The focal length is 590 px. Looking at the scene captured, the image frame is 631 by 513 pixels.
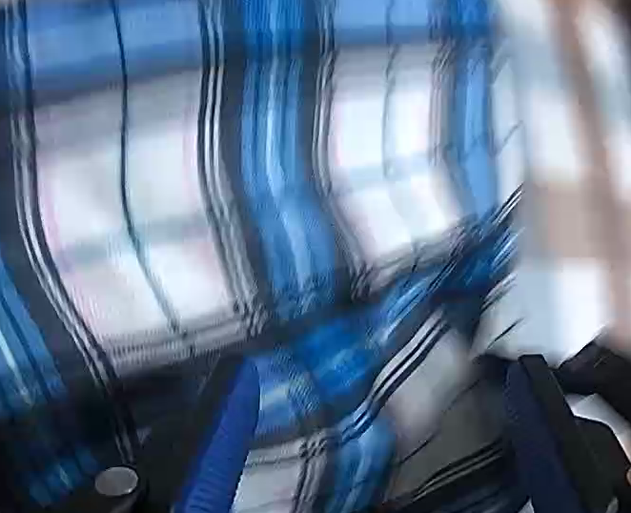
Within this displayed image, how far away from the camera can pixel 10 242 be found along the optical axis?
0.510 feet

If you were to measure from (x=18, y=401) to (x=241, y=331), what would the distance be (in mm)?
77

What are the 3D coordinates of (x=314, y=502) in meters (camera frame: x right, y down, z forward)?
(-0.002, 0.087, 0.197)

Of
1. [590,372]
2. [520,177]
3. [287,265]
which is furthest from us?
[520,177]

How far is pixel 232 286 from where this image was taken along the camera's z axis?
196mm

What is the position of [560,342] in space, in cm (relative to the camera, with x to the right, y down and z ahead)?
(14.0, 5.1, 31.6)

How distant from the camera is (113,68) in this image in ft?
0.57

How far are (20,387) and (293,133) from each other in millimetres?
132

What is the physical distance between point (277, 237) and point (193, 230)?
0.03 metres

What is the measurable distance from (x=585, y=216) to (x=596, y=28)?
0.21 metres

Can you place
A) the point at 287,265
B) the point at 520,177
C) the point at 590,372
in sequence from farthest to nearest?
1. the point at 520,177
2. the point at 287,265
3. the point at 590,372

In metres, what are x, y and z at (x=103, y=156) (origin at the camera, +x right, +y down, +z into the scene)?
(-0.067, -0.030, 0.176)

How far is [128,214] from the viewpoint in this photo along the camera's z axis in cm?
18.0

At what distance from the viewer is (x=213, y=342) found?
0.19 metres

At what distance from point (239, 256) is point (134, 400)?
0.06 m

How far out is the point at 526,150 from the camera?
1.091 ft

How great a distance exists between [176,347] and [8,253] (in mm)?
60

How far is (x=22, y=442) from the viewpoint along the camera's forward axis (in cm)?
14.9

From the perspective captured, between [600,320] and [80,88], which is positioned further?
[600,320]

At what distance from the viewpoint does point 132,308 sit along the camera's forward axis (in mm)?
175

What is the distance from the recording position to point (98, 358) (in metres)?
0.17

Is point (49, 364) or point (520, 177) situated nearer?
point (49, 364)

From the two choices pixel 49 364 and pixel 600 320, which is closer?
pixel 49 364
